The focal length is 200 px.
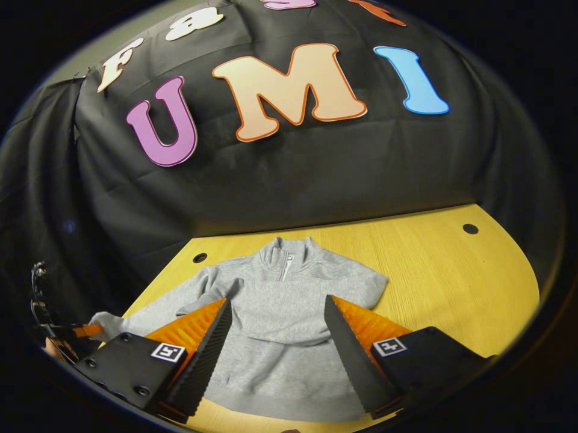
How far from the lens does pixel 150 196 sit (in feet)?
1.651

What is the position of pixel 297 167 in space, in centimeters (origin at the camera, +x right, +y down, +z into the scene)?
(2.1, -13.8, 46.5)

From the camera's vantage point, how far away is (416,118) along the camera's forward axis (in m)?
0.350

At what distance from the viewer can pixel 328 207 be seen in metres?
0.510

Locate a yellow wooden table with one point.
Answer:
(443, 264)

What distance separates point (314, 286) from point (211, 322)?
24.4 centimetres

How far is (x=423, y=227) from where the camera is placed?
0.424 meters

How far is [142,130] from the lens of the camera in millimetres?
389

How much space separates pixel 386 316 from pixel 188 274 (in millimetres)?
484

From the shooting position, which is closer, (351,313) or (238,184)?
(351,313)

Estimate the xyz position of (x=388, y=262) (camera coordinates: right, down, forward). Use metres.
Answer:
(0.212, 0.108, 0.360)

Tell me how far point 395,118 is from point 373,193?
0.236 m

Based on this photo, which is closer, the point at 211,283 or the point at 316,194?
the point at 211,283

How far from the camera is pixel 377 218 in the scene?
51.5 cm

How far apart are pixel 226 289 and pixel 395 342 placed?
334mm

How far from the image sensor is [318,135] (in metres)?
0.416

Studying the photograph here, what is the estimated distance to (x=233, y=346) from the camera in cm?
24.0

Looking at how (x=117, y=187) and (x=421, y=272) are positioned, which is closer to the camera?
(x=421, y=272)
